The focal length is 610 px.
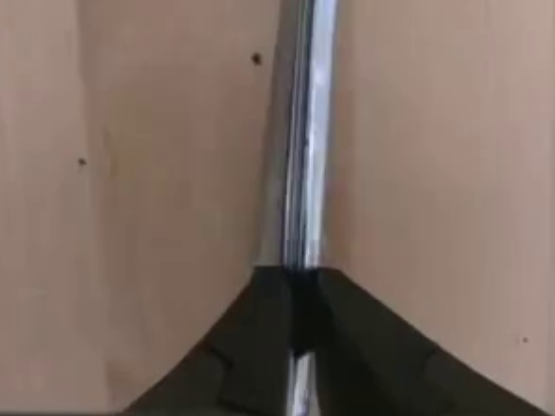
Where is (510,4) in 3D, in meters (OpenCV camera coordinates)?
(0.043, -0.037, 0.111)

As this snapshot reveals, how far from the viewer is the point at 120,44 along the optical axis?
10.5cm

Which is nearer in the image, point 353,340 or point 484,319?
point 353,340

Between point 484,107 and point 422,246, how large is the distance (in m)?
0.03

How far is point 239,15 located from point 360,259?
50 millimetres

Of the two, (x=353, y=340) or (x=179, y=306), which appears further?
(x=179, y=306)

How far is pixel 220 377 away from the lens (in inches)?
2.60

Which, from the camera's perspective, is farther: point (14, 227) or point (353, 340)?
point (14, 227)

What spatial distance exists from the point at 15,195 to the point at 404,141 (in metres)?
0.07

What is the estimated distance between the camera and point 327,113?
11.0 centimetres

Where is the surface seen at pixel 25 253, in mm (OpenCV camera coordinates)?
(-46, 8, 108)

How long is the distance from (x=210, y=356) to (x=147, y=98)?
5.4 centimetres

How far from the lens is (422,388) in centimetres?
6.5

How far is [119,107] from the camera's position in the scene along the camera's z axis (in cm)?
10.7

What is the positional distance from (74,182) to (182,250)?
0.91 inches

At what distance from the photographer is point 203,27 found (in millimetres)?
106

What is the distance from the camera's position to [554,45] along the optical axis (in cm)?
11.4

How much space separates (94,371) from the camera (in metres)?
0.11

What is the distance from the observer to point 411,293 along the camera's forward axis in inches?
4.65

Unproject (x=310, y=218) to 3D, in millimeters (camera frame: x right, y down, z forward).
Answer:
(6, 2, 112)
